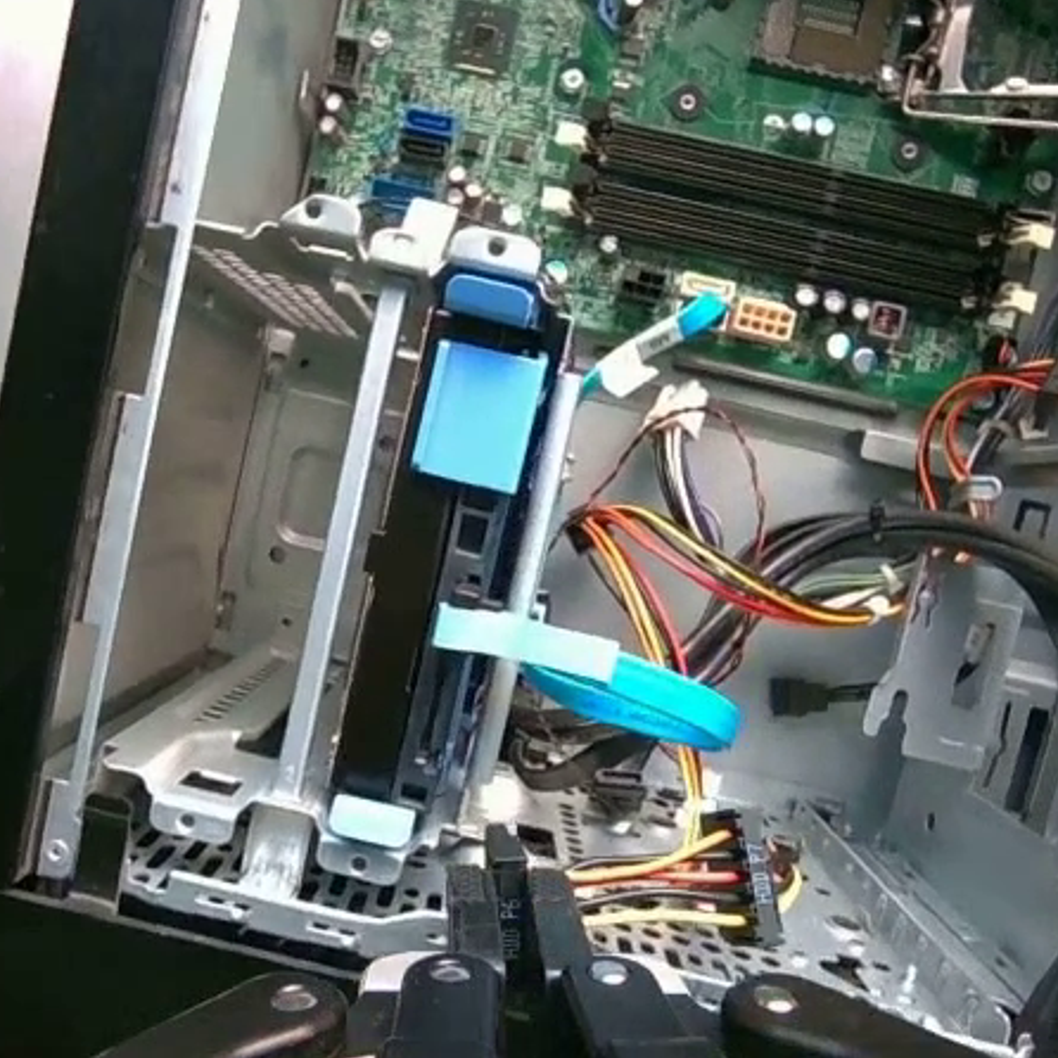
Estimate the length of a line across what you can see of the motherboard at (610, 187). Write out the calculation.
Actual size: about 24.5 cm
Edge pixels: (309, 187), (1054, 187)
Size in pixels = 1054 - 309 = 745 px
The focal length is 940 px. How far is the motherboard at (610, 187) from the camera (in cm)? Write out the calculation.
Distance = focal length * actual size / size in pixels = 940 * 24.5 / 745 = 30.9 cm
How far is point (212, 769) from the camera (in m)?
0.21
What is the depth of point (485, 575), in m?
0.19
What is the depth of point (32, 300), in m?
0.17
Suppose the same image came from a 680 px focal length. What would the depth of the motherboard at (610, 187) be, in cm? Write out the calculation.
Distance = focal length * actual size / size in pixels = 680 * 24.5 / 745 = 22.4 cm
